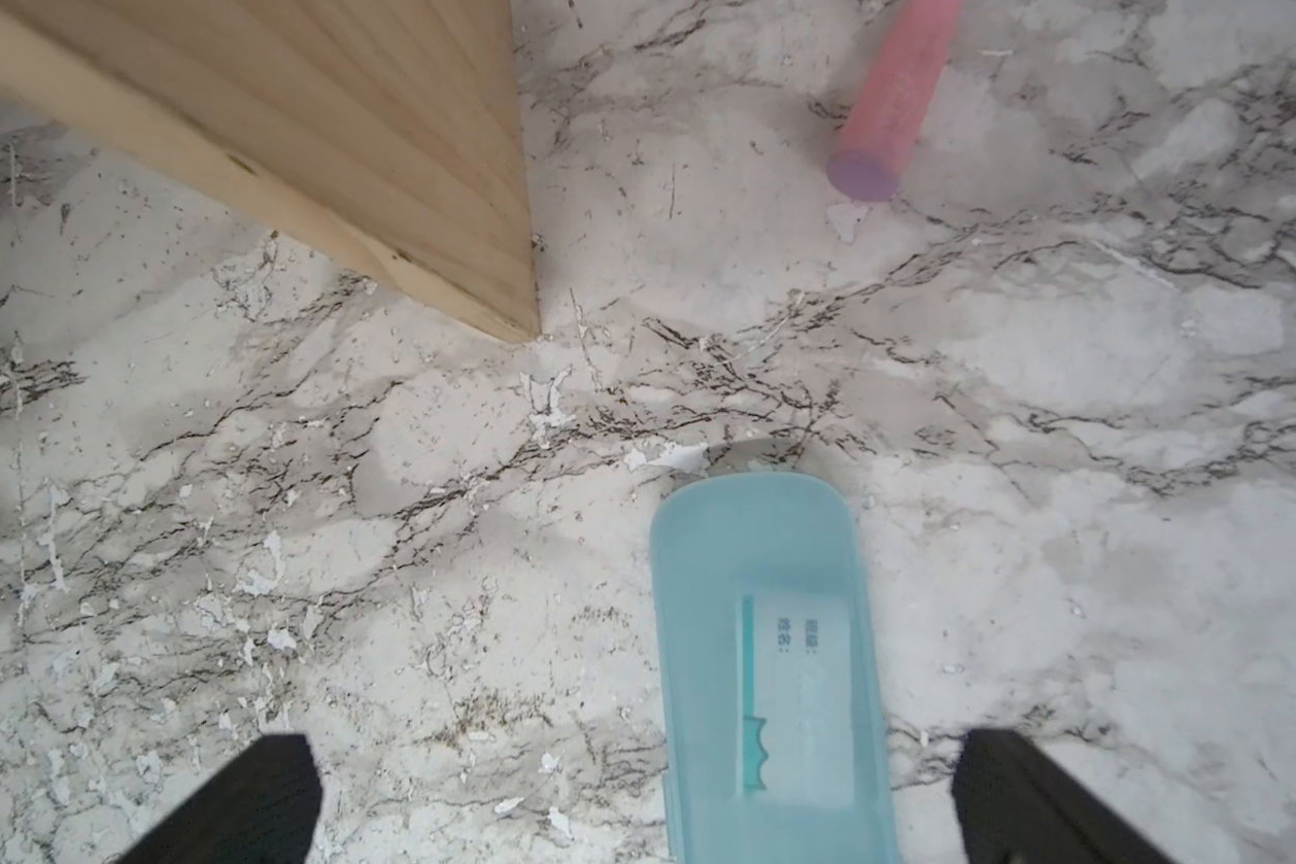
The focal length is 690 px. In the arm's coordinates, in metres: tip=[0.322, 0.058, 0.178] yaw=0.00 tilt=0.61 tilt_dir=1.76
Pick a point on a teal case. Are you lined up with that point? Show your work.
Teal case: pixel (779, 791)
Going straight down, the gripper lands at: (673, 600)
Gap right in the image ≈ 0.036 m
Gap up in the image ≈ -0.059 m
Image right, in the arm's axes = (cos(yaw), sin(yaw)) = (cos(0.00), sin(0.00)) = (1.000, 0.000)
Image up, in the arm's axes = (-sin(yaw), cos(yaw)) = (0.000, 1.000)
Move = gap right × image right + gap up × image up = 0.036 × (1.000, 0.000) + (-0.059) × (0.000, 1.000) = (0.036, -0.059) m
Target = tip + move = (0.322, 0.058) + (0.036, -0.059) = (0.358, -0.001) m
Distance to move = √(0.036² + (-0.059)²) = 0.069 m
Lined up (within 0.02 m)? 0.069 ≥ 0.02, so no
